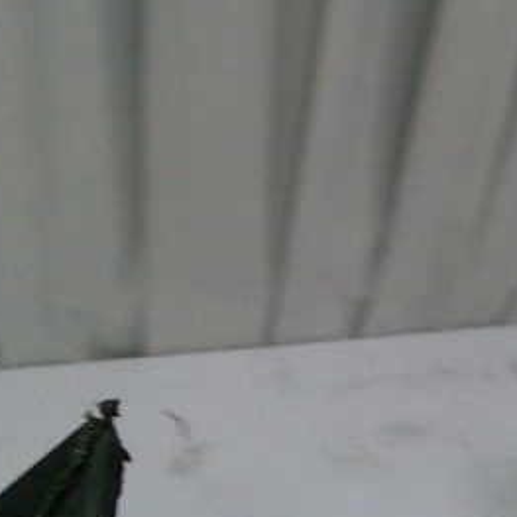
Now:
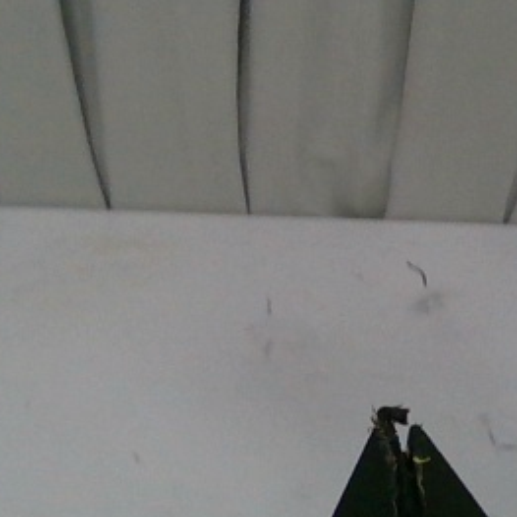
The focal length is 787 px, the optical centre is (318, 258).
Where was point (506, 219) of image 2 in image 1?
[264, 342]
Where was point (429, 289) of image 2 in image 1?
[187, 443]
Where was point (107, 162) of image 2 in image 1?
out of view
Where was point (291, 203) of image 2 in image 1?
[42, 353]
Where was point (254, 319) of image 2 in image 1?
hidden
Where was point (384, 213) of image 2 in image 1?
[143, 351]
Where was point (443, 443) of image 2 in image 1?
out of view
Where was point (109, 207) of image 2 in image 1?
out of view
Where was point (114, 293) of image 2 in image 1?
out of view
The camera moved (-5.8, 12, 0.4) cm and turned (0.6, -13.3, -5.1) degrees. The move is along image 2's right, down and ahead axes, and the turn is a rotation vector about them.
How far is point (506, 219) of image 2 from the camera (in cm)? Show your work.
Same point in image 1: (264, 342)
Lens distortion: small
Corrected for the turn = (264, 342) rotated by (-0.6, 13.3, 5.1) degrees = (440, 354)
Parallax in y = 354 − 219 = 135 px
Pixels from centre = 354 − 258 = 96 px
Depth = (focal length × move down − pixels from centre × move ahead) ÷ parallax = (787 × 12 − 96 × 0.4) ÷ 135 = (9444 − 38.4) ÷ 135 = 9405.6 ÷ 135 = 69.7 cm
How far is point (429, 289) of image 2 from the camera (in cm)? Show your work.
Same point in image 1: (187, 443)
Lens distortion: small
Corrected for the turn = (187, 443) rotated by (-0.6, 13.3, 5.1) degrees = (355, 445)
Parallax in y = 445 − 289 = 156 px
Pixels from centre = 445 − 258 = 187 px
Depth = (focal length × move down − pixels from centre × move ahead) ÷ parallax = (787 × 12 − 187 × 0.4) ÷ 156 = (9444 − 74.8) ÷ 156 = 9369.2 ÷ 156 = 60.1 cm
